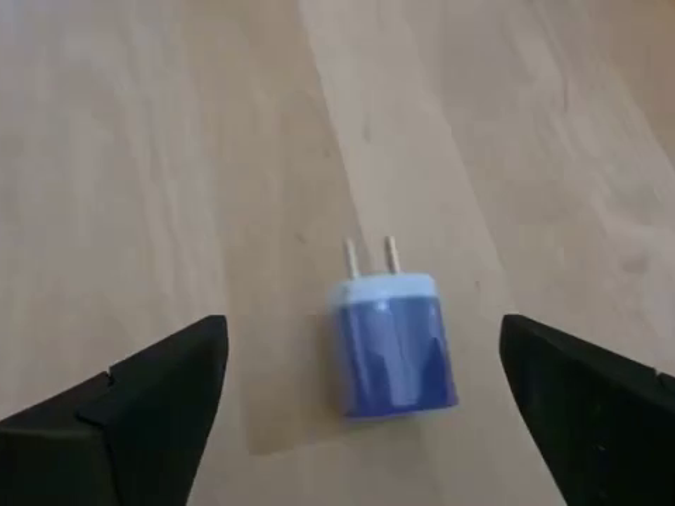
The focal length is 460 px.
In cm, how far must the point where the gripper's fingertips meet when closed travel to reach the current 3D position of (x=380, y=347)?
0.9

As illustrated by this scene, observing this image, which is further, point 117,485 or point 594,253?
point 594,253

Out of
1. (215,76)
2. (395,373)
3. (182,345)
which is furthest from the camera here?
(215,76)

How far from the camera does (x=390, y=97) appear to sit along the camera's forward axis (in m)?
0.185

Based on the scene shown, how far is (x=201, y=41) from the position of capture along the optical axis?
0.177 m

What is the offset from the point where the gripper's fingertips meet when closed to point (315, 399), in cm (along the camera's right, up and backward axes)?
(-1.3, -2.5, -2.5)

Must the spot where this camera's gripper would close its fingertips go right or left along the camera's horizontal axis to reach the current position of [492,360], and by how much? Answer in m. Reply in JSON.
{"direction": "right", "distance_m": 0.045}

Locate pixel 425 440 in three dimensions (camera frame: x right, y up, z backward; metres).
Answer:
(0.026, -0.056, -0.137)

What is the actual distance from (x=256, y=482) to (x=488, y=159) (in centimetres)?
14.2

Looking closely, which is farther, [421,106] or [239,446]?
[421,106]

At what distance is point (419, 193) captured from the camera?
17.0cm

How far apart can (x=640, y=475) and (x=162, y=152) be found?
0.153 m

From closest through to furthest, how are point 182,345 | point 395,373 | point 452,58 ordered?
point 182,345, point 395,373, point 452,58

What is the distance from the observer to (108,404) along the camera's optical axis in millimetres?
62

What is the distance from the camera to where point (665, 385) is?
72mm

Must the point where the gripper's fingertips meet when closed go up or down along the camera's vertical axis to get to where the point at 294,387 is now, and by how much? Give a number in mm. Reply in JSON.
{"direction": "down", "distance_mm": 21}

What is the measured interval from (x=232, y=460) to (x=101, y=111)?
125mm

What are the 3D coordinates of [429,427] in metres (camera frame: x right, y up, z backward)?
(0.028, -0.053, -0.138)

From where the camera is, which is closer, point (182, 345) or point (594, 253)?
point (182, 345)

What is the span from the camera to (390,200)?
0.546ft

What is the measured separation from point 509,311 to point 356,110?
94 mm

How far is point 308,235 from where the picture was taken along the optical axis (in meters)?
0.155

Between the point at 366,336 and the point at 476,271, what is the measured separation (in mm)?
64

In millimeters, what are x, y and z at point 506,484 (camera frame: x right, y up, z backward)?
(50, -69, -136)

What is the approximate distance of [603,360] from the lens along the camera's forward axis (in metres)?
0.081

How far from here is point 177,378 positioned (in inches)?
3.06

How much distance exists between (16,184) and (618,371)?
0.168 m
